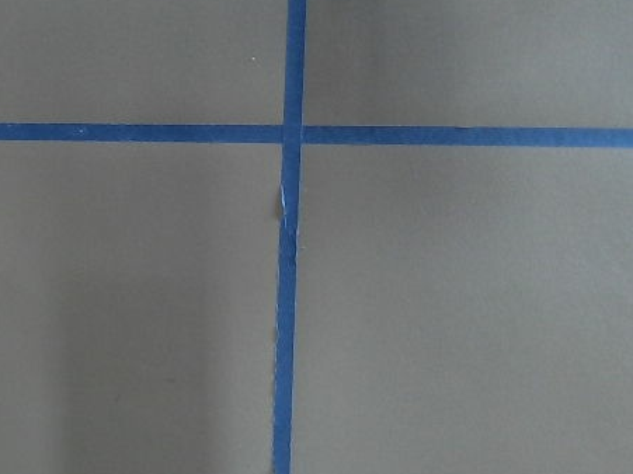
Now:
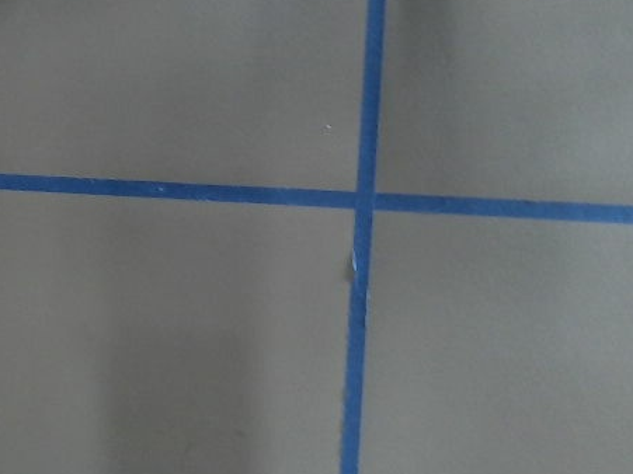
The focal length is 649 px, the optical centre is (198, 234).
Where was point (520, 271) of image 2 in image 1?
[452, 200]
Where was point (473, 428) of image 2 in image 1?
[409, 364]
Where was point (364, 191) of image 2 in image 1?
[291, 124]
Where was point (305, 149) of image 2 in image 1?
[229, 83]
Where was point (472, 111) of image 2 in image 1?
[399, 37]
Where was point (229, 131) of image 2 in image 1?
[151, 66]
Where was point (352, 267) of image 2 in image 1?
[281, 203]
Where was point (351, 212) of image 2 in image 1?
[279, 147]
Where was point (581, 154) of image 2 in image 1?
[512, 78]
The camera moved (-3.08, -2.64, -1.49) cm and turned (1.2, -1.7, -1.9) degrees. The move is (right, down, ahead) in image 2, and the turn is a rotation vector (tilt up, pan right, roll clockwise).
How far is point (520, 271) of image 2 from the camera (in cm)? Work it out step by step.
In image 1: (452, 200)
Lens distortion: small
With the camera's turn undone = (452, 200) rotated by (-1.2, 1.7, 1.9) degrees = (475, 222)
Shift in y = 222 - 271 = -49 px
Pixels from centre = 222 - 234 = -12 px
Depth = (focal length × move down - pixels from centre × move ahead) / shift = (649 × (-2.64) - (-12) × (-1.49)) / (-49) = (-1713.36 - 17.88) / (-49) = -1731.24 / (-49) = 35.3 cm
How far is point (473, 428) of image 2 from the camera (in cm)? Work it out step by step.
In image 1: (409, 364)
Lens distortion: small
With the camera's turn undone = (409, 364) rotated by (-1.2, 1.7, 1.9) degrees = (427, 387)
Shift in x = 427 - 473 = -46 px
Pixels from centre = 427 - 198 = 229 px
Depth = (focal length × move right - pixels from centre × move ahead) / shift = (649 × (-3.08) - 229 × (-1.49)) / (-46) = (-1998.92 - (-341.21)) / (-46) = -1657.71 / (-46) = 36.0 cm
